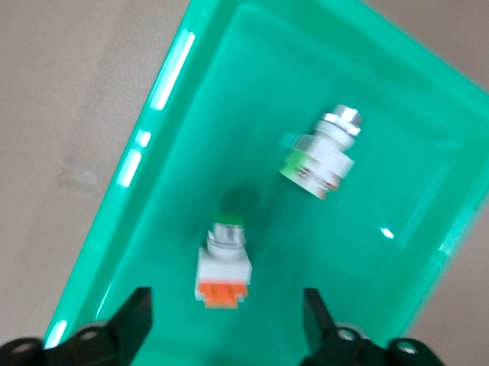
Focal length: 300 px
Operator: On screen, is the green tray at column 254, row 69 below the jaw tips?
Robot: no
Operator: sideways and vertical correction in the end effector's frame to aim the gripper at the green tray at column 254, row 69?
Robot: 1.5 cm right / 14.2 cm up
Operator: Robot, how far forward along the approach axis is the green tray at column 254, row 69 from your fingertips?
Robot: 5.9 cm
